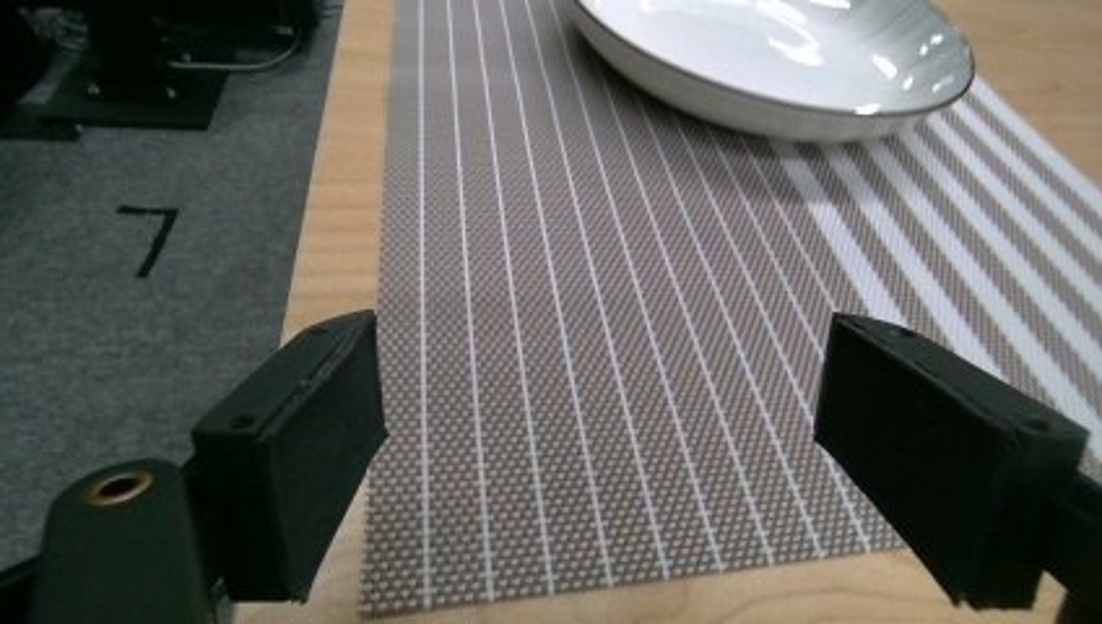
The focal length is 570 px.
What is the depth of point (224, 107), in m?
1.19
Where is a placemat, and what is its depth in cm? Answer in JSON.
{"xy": [630, 248], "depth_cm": 18.2}
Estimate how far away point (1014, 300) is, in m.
0.19
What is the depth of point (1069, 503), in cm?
6.3
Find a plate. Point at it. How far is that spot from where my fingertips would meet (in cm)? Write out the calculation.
Where the fingertips would meet: pixel (599, 349), depth ~ 11.4 cm
Plate: pixel (801, 71), depth ~ 27.1 cm
Ahead = object depth - fingertip depth = 27.1 - 11.4 = 15.7 cm
Right of the fingertips ~ 11.2 cm
Down from the fingertips ~ -12.4 cm
Straight-line distance = sqrt(ahead**2 + right**2 + down**2) = sqrt(15.7**2 + 11.2**2 + (-12.4)**2) = 22.9 cm
